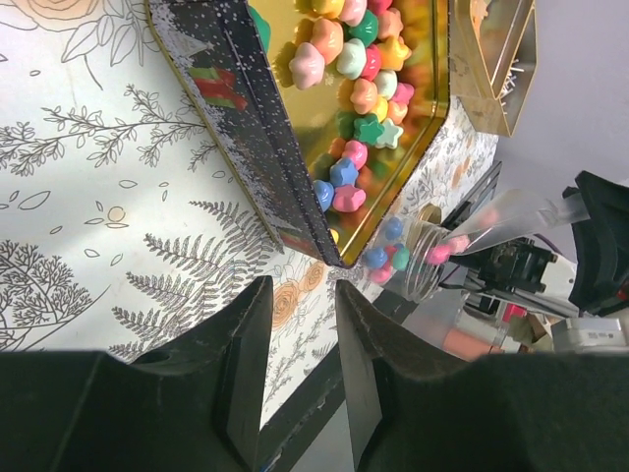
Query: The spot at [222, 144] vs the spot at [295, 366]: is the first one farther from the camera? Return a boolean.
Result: False
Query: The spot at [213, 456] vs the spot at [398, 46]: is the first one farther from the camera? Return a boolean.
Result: False
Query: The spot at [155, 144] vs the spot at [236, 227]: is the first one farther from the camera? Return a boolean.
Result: False
